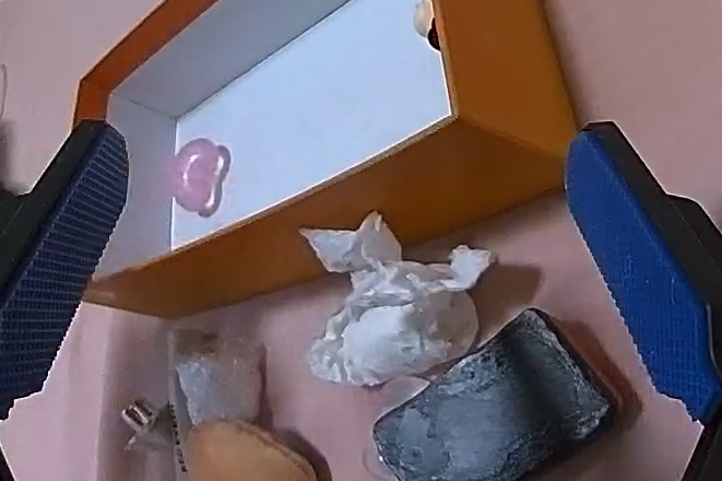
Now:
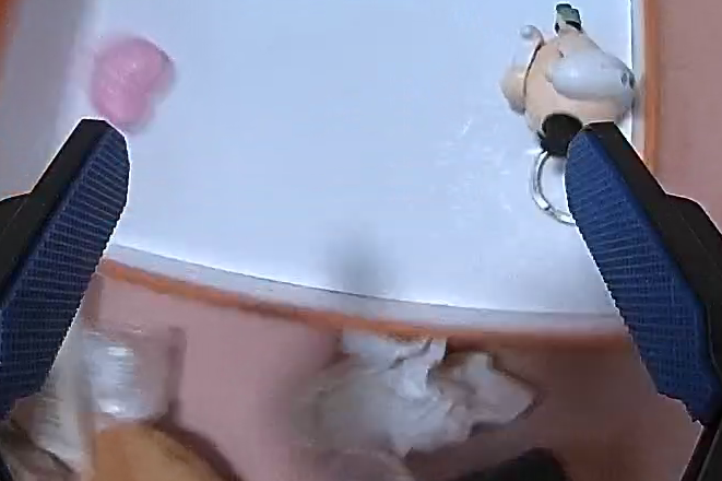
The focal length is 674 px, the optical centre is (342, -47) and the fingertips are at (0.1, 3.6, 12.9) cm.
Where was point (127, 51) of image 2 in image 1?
[188, 151]
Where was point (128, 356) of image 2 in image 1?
[216, 374]
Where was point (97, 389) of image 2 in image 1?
[193, 408]
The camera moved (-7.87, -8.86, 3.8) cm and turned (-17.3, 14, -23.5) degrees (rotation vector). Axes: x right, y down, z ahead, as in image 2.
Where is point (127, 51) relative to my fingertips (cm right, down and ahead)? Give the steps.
Same point in image 1: (188, 151)
Lens distortion: small
Corrected for the turn = (188, 151) rotated by (17.3, -14, 23.5) degrees = (-20, -162)
Disparity in y = -162 - 51 = -213 px
Pixels from centre = -162 - (-47) = -115 px
Depth = (focal length · move down - pixels from centre · move ahead) / disparity = (674 · (-8.86) - (-115) · 3.8) / (-213) = (-5971.64 - (-437)) / (-213) = -5534.64 / (-213) = 26.0 cm
Right of the camera ≈ -8.7 cm
Down from the camera ≈ 3.9 cm
Offset = (right, down, depth) - fingertips = (-8.7, 3.9, 26.0) - (0.1, 3.6, 12.9) = (-8.8, 0.3, 13.1) cm
Would closing now pinch that exact spot? no
